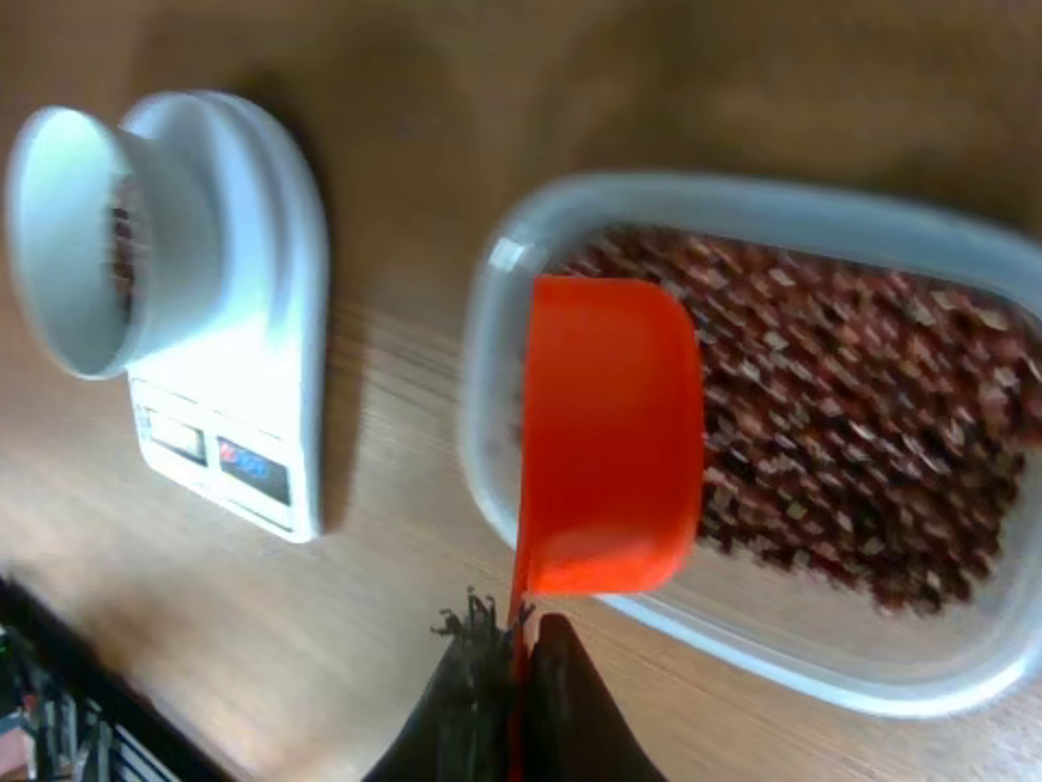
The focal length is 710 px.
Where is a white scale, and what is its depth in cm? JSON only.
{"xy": [222, 389], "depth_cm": 37.6}
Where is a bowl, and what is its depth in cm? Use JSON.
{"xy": [87, 170], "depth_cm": 35.0}
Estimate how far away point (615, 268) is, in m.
0.208
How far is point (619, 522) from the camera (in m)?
0.107
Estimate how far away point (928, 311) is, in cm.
17.7
